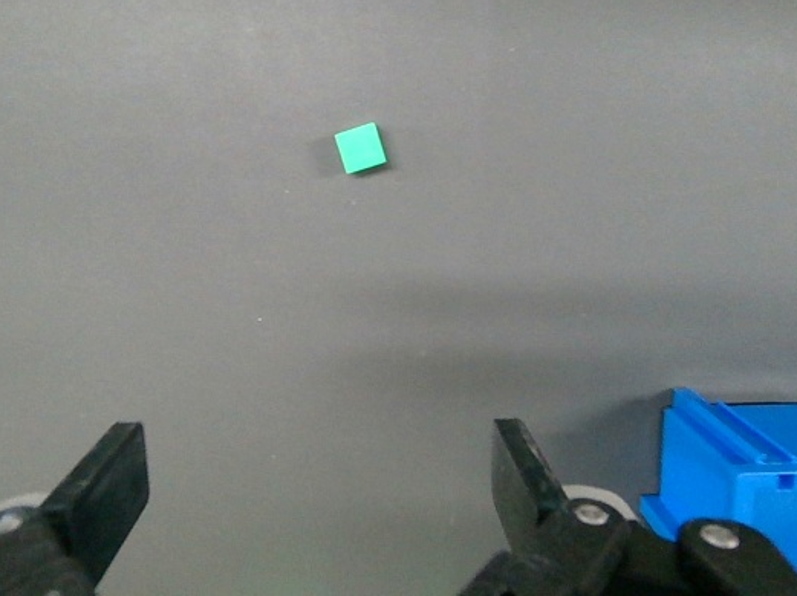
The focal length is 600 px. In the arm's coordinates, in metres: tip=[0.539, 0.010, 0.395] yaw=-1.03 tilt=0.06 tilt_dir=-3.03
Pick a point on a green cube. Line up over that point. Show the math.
Green cube: at (361, 149)
Spot straight below the gripper: (358, 241)
Error right in the image ≈ 0.005 m
Error up in the image ≈ 0.086 m
Image right, in the arm's axes = (cos(yaw), sin(yaw)) = (cos(-1.03), sin(-1.03)) = (0.515, -0.857)
Image up, in the arm's axes = (-sin(yaw), cos(yaw)) = (0.857, 0.515)
Move = error right × image right + error up × image up = 0.005 × (0.515, -0.857) + 0.086 × (0.857, 0.515) = (0.076, 0.040) m
New position = tip + move = (0.539, 0.010) + (0.076, 0.040) = (0.615, 0.050) m
Length of the move = √(0.076² + 0.040²) = 0.086 m
Lined up before moving (within 0.02 m)? 0.086 ≥ 0.02, so no
